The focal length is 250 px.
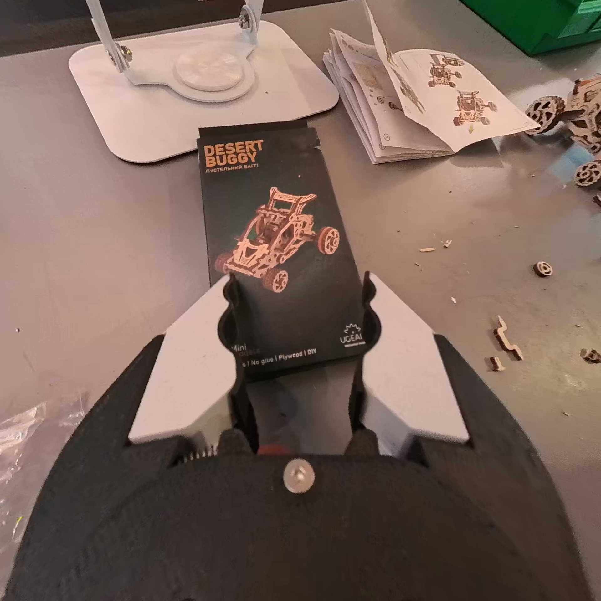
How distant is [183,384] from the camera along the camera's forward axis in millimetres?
72

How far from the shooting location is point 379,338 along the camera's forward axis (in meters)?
0.09

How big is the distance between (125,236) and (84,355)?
85 mm

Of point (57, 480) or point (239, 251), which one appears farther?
point (239, 251)

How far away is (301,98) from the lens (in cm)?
25.4

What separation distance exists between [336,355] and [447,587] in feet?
0.35

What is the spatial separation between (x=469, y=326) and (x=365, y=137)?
195mm

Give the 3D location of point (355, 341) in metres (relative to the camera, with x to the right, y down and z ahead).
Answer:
(0.032, 0.024, 0.146)

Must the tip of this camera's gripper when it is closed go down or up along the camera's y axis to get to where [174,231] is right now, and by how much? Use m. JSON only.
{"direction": "up", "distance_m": 0.036}

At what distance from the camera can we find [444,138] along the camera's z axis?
9.39 inches

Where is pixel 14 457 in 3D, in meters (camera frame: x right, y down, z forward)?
(-0.147, 0.080, 0.129)

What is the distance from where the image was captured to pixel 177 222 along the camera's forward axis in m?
0.19

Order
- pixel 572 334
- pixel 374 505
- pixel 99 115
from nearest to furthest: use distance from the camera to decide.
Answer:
pixel 374 505, pixel 572 334, pixel 99 115

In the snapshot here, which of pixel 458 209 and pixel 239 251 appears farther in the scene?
pixel 458 209

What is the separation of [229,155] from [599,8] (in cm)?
48.7

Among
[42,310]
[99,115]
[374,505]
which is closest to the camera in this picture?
[374,505]

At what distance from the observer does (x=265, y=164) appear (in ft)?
0.61

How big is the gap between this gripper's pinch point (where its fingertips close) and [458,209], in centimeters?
17.2

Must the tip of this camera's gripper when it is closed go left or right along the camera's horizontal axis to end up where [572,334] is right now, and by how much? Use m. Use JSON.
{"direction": "right", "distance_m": 0.205}

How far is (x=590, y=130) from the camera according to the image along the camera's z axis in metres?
0.25

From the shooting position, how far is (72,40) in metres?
0.26

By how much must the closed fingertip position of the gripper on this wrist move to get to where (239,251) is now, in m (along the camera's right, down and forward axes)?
(-0.039, -0.016, 0.007)

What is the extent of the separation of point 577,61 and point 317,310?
1.780ft

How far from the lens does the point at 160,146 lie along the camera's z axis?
21.2 cm

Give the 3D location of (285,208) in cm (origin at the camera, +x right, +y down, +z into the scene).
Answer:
(-1.0, -6.4, 17.4)

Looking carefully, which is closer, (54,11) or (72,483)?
(72,483)

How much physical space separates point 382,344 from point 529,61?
0.50 meters
